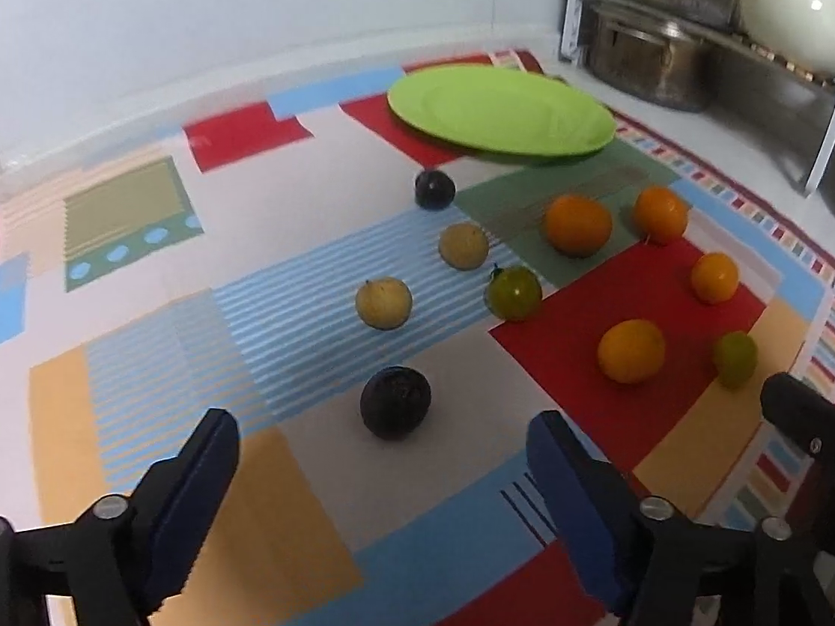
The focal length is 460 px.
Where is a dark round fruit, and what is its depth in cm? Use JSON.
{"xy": [394, 403], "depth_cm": 17.9}
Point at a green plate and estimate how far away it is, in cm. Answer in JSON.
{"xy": [493, 109], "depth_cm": 42.4}
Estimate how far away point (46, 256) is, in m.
0.287
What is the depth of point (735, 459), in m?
0.167
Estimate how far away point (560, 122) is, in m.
0.406
